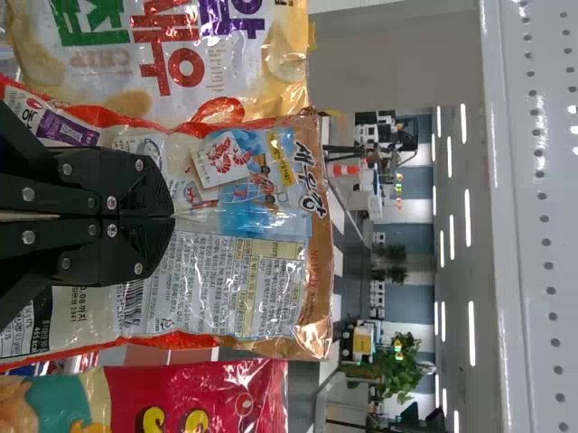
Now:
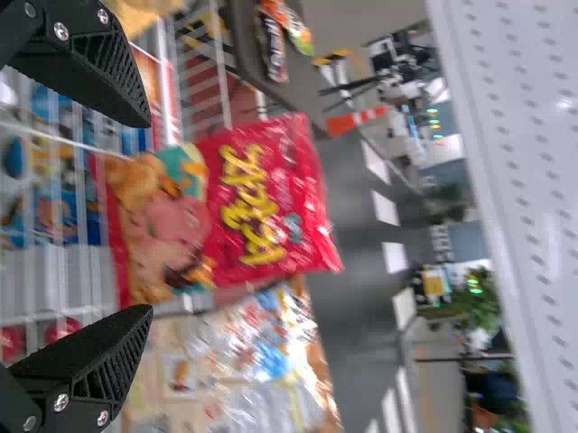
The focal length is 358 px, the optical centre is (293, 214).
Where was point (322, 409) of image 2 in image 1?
out of view
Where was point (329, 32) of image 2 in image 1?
[325, 90]
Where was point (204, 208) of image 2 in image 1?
out of view
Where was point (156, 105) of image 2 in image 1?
hidden
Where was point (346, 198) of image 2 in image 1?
hidden
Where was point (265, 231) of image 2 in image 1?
out of view
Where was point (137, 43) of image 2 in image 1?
hidden
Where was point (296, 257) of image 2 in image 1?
out of view
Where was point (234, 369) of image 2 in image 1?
out of view
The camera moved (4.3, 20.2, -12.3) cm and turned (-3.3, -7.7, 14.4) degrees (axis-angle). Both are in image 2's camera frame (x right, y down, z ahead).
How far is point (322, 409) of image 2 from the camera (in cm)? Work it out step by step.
Same point in image 1: out of view, so can't triangulate
Depth by eye ≈ 35.2 cm
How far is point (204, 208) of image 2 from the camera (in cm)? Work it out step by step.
Same point in image 1: out of view, so can't triangulate
Depth by eye ≈ 35.5 cm
